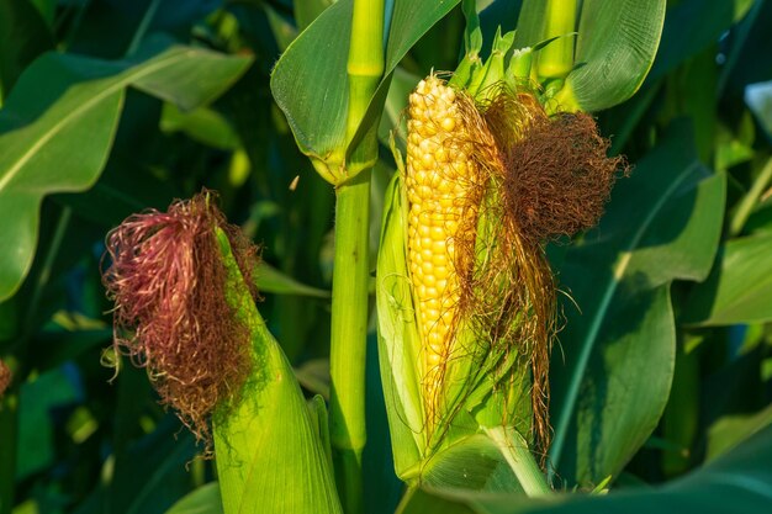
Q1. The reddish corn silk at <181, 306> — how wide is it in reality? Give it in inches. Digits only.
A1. 3.0

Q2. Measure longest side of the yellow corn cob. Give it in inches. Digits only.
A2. 7.1

